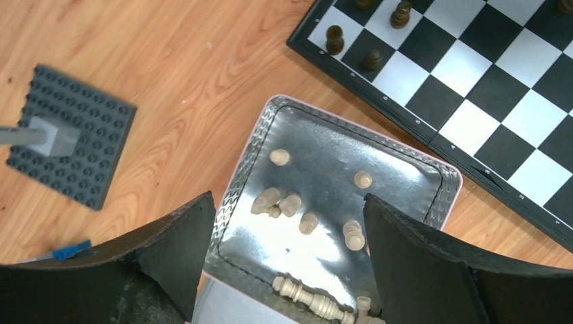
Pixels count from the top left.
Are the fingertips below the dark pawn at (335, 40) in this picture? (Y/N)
Y.

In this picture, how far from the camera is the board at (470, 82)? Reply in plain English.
Seen from the camera, the board at (470, 82) lies at a depth of 0.247 meters.

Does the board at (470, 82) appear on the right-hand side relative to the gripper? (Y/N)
Y

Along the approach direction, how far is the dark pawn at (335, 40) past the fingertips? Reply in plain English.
Along the tool axis, the dark pawn at (335, 40) sits beyond the tool tip by 0.148 meters.

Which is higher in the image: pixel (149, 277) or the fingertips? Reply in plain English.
In the image, the fingertips appear higher than pixel (149, 277).

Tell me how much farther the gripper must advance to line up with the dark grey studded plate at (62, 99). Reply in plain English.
Depth-wise, along the approach, the dark grey studded plate at (62, 99) lies in front of the fingers by 0.180 meters.

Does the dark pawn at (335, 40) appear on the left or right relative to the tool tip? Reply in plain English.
The dark pawn at (335, 40) is positioned to the gripper's right.

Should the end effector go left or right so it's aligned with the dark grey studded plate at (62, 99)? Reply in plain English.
To grasp the dark grey studded plate at (62, 99), the jaws have to slide left.

